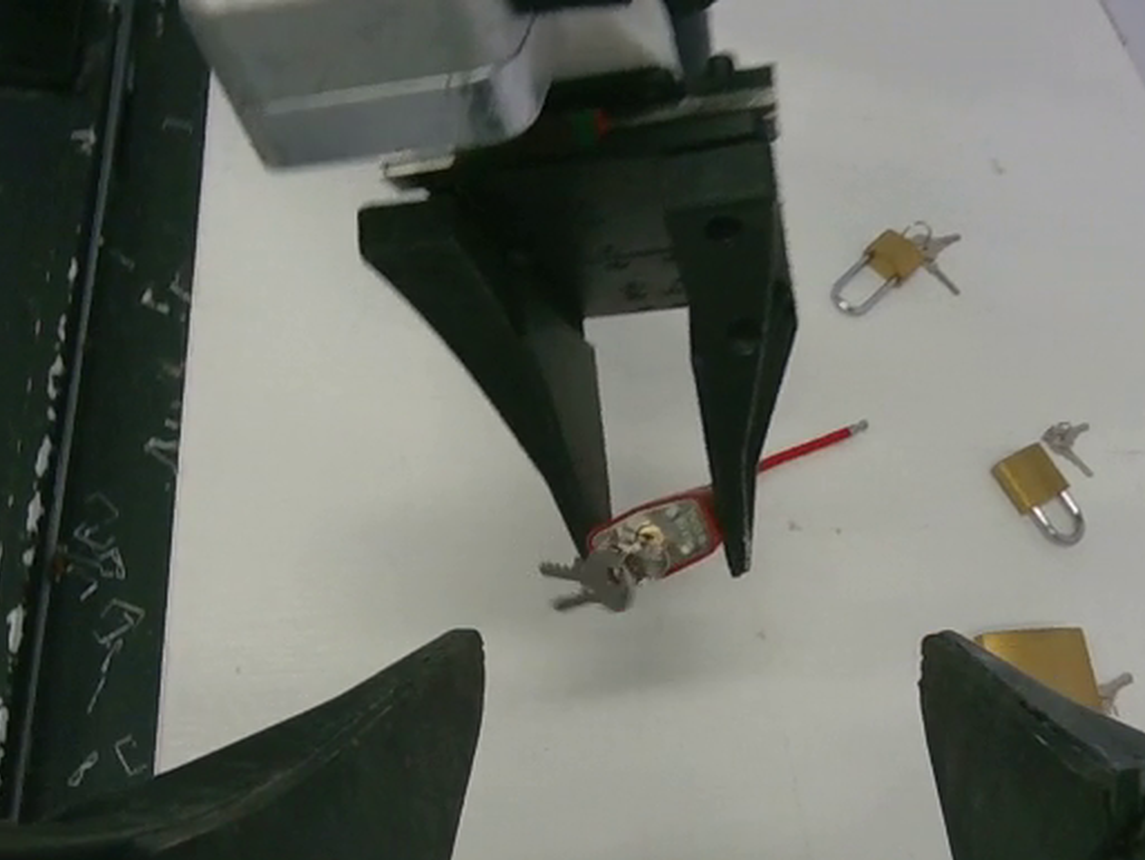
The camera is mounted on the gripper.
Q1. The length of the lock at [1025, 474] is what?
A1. It measures roughly 0.058 m.

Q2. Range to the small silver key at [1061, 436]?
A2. Approximately 0.510 m.

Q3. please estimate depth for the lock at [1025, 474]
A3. Roughly 0.476 m.

